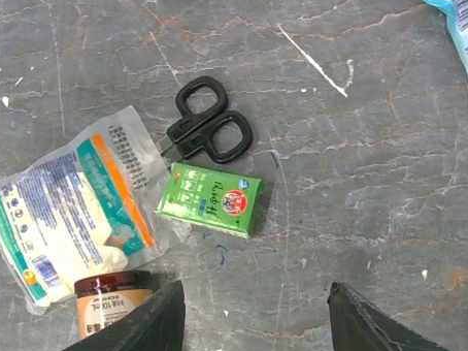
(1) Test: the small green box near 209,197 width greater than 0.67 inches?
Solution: yes
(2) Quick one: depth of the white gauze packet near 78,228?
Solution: 11.3 inches
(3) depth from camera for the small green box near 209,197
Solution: 10.6 inches
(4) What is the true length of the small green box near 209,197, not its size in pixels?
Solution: 2.2 inches
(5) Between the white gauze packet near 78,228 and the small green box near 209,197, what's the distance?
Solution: 3.5 inches
